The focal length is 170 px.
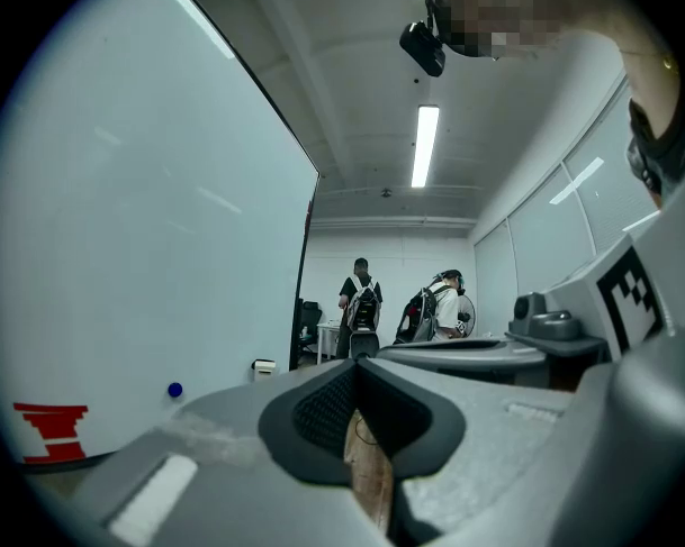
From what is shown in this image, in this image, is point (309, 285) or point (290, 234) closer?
point (290, 234)

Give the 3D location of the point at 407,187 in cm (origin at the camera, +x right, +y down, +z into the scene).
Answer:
(127.6, -171.0, 298.1)

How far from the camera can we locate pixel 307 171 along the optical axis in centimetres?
68.7

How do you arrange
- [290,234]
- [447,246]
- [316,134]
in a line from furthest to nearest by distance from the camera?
1. [447,246]
2. [316,134]
3. [290,234]

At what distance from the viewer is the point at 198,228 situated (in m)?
0.31

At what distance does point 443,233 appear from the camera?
134.14 inches

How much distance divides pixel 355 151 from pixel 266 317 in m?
3.09

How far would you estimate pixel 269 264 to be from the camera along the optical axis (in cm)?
53.2

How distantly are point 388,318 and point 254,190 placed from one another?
3.27 metres

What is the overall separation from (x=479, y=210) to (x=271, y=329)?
4.21m

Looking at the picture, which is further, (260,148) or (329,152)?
(329,152)

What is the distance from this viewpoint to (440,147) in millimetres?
2141

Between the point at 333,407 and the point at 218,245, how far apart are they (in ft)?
1.42

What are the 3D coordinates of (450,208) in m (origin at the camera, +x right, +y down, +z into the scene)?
(2.362, -1.433, 3.184)

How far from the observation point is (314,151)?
268.1 centimetres

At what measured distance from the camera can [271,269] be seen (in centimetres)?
54.3

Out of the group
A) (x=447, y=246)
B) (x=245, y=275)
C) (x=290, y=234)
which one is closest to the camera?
(x=245, y=275)

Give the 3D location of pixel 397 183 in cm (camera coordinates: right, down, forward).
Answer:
(108.8, -179.7, 303.4)

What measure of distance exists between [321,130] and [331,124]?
0.868 feet

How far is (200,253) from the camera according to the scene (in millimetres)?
316

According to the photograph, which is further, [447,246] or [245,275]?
[447,246]

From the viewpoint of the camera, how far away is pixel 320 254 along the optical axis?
395.7 cm

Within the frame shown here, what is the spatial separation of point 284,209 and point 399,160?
9.569 ft
